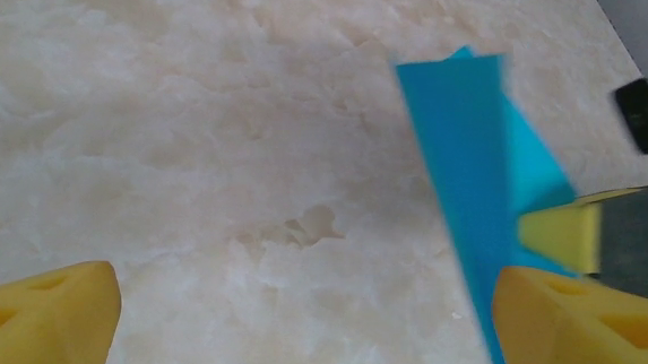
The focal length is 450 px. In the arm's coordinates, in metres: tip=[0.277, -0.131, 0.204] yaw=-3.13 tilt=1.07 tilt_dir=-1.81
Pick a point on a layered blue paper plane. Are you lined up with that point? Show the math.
Layered blue paper plane: at (494, 172)
Spot straight below the gripper: (156, 355)
Offset right in the picture ~ 0.107 m
Offset up in the picture ~ 0.066 m
Picture right, in the arm's axes = (cos(yaw), sin(yaw)) = (cos(-3.13), sin(-3.13)) = (-1.000, -0.012)
Picture up, in the arm's axes = (-sin(yaw), cos(yaw)) = (0.012, -1.000)
Move = offset right * picture right + offset up * picture up = 0.107 * (-1.000, -0.012) + 0.066 * (0.012, -1.000) = (-0.106, -0.067) m
Goal = tip + move = (0.277, -0.131) + (-0.106, -0.067) = (0.171, -0.198) m
Distance to move = sqrt((-0.106)**2 + (-0.067)**2) = 0.125 m
Lined up (within 0.02 m)? 0.125 >= 0.02, so no
